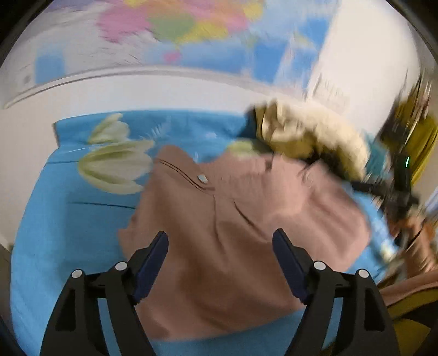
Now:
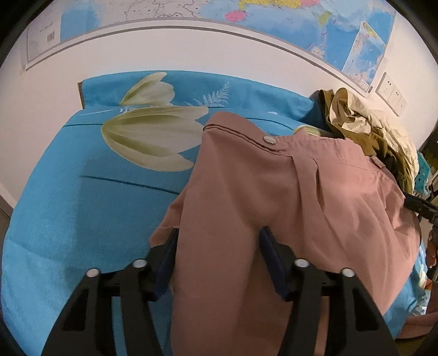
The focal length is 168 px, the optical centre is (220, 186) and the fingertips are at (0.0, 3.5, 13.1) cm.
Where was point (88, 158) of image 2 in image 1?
[69, 188]
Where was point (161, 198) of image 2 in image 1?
[124, 212]
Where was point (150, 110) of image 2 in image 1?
[113, 147]
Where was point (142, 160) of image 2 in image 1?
[109, 188]
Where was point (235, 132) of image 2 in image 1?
[176, 168]
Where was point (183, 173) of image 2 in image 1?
[137, 195]
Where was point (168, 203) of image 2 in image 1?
[129, 215]
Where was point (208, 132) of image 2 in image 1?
[155, 166]
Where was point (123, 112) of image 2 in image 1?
[92, 151]
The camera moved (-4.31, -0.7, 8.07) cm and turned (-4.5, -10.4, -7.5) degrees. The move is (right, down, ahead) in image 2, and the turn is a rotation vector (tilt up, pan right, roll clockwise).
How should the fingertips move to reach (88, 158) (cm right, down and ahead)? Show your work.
Match in image 1: (69, 188)
Lens distortion: too large to triangulate
Estimated depth ≈ 15.4 cm
Right of the camera ≈ -16.0 cm
Down from the camera ≈ -3.4 cm
Offset = (right, down, depth) - fingertips = (-16.0, -3.4, 15.4) - (0.0, 3.5, 13.1) = (-16.0, -6.9, 2.3) cm
Between the fingers? no
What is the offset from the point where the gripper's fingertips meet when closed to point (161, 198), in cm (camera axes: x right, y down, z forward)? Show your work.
Match in image 1: (124, 212)
Lens distortion: too large to triangulate
Estimated depth ≈ 14.8 cm
Right of the camera ≈ -5.4 cm
Down from the camera ≈ 1.1 cm
Offset = (right, down, depth) - fingertips = (-5.4, 1.1, 14.8) - (0.0, 3.5, 13.1) = (-5.4, -2.4, 1.7) cm
Between the fingers? no
